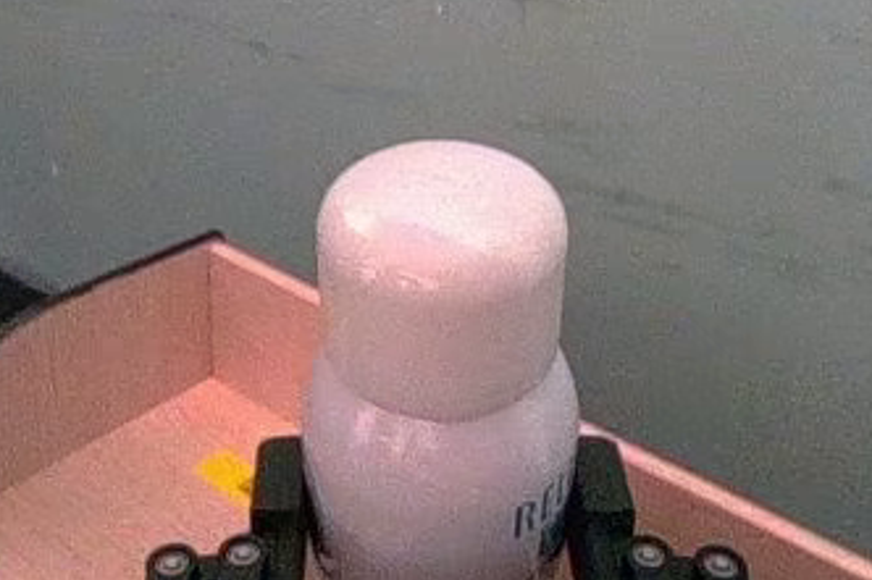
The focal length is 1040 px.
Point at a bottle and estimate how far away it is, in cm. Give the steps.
Location: (439, 410)
Edge pixels: (302, 423), (577, 409)
Size in the image = √((577 - 302)² + (423 - 409)²) = 275 px
Physical size ≈ 3.8 cm
Distance = focal length × physical size / size in the image = 1040 × 3.8 / 275 = 14.4 cm
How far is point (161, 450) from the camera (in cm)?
33.4
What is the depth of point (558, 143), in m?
0.35
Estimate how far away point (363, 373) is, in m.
0.14
